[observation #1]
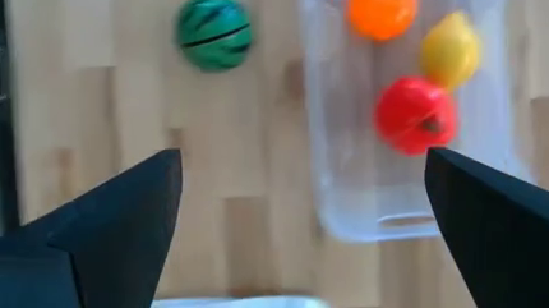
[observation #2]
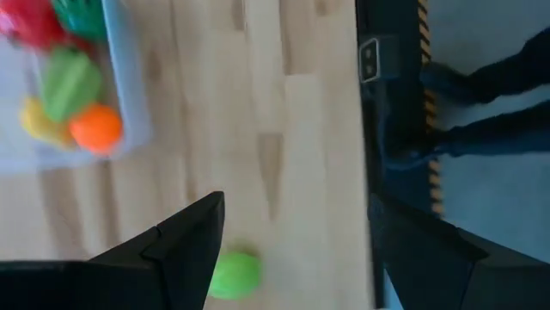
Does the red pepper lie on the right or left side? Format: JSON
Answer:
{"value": "left"}
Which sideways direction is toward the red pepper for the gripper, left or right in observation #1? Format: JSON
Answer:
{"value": "right"}
